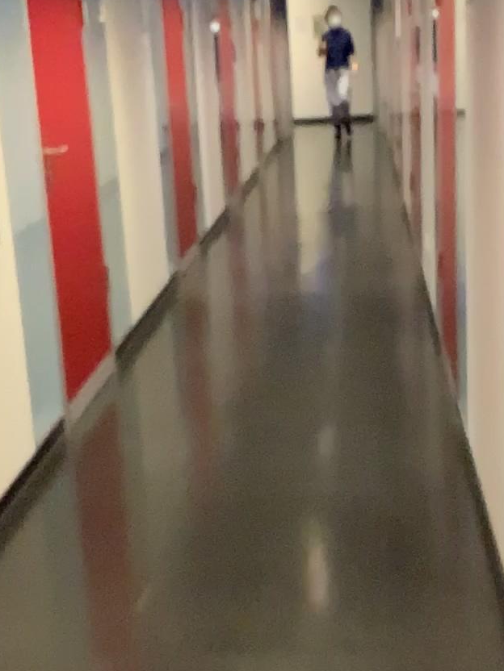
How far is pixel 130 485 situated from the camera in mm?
4354

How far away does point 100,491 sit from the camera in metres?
4.31

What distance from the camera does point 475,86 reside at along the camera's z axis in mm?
3717

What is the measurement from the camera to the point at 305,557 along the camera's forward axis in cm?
367

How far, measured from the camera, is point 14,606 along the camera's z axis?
343cm

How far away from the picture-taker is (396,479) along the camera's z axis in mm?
4263

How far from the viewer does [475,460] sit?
4.16m

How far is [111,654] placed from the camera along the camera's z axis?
3.14 meters
